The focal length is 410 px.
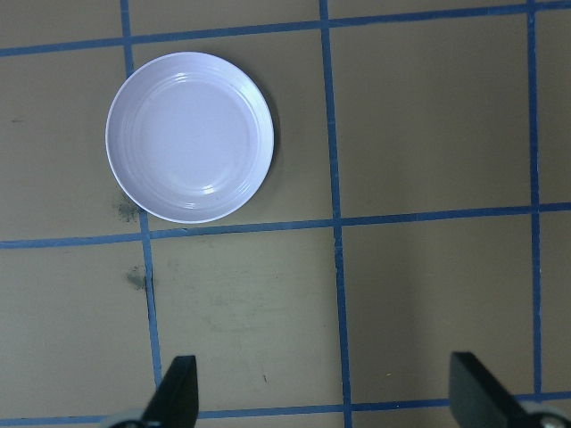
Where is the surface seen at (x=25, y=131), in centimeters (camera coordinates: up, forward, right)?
(10.0, 51.4, -33.1)

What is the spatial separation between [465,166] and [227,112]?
0.969ft

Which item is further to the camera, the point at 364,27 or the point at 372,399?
the point at 372,399

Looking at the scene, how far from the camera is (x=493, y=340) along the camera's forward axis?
512 mm

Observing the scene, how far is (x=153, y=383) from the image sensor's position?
531 millimetres

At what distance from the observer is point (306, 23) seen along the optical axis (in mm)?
493

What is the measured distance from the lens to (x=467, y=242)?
0.505m

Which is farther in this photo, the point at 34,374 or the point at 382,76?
the point at 34,374

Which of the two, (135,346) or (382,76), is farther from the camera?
(135,346)

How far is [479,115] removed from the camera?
494 mm

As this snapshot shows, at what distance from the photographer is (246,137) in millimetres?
501

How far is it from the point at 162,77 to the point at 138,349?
341mm

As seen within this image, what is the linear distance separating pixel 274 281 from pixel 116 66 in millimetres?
328

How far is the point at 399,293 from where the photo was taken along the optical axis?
512 mm

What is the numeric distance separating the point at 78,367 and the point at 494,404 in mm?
556

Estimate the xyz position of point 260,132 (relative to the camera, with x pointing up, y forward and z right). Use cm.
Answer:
(9.5, 49.4, -3.6)

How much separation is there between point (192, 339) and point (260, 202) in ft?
0.641

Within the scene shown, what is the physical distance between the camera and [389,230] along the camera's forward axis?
1.663 feet

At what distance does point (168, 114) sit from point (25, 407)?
429mm

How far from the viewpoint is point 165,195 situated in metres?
0.506

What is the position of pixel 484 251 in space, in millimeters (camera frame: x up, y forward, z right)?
(-48, 505, 237)
